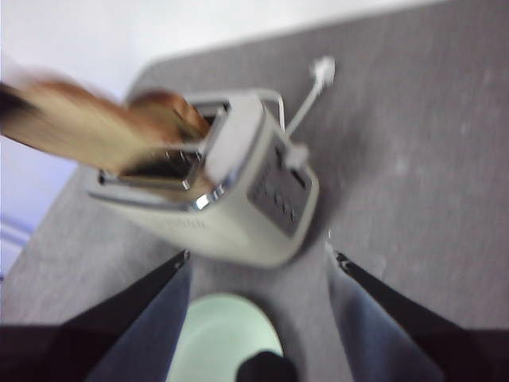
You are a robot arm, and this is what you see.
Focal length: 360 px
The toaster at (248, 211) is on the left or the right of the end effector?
left

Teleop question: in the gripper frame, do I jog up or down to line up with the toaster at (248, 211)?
down

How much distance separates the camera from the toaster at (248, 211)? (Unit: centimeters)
35.5

